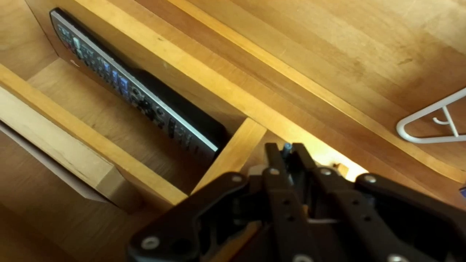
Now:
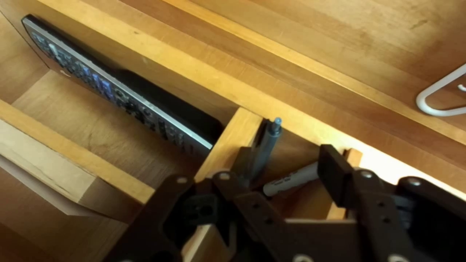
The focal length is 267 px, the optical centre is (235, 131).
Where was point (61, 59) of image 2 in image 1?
[82, 52]
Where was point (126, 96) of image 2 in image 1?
[142, 95]
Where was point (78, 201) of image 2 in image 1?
[95, 186]
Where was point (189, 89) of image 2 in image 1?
[203, 95]
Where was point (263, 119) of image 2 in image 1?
[267, 130]
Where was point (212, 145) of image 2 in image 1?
[218, 148]
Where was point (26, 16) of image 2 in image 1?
[54, 9]
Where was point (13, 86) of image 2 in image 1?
[22, 70]
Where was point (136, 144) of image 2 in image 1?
[138, 138]
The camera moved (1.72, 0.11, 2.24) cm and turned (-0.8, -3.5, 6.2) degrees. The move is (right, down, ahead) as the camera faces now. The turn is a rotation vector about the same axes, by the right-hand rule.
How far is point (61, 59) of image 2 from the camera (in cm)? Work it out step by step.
Same point in image 1: (82, 52)
Lens distortion: small
Corrected for the turn = (82, 52) rotated by (0.8, 3.5, -6.2) degrees = (95, 66)
Disparity in x = 95 − 61 = 34 px
Pixels from centre = 95 − 235 = -140 px
Depth = (focal length × move right − pixels from centre × move ahead) / disparity = (267 × 1.72 − (-140) × 2.24) / 34 = (459.24 − (-313.6)) / 34 = 772.84 / 34 = 22.7 cm
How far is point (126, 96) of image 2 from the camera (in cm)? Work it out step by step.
Same point in image 1: (142, 95)
Lens distortion: small
Corrected for the turn = (142, 95) rotated by (0.8, 3.5, -6.2) degrees = (156, 101)
Disparity in x = 156 − 126 = 30 px
Pixels from centre = 156 − 235 = -79 px
Depth = (focal length × move right − pixels from centre × move ahead) / disparity = (267 × 1.72 − (-79) × 2.24) / 30 = (459.24 − (-176.96)) / 30 = 636.2 / 30 = 21.2 cm
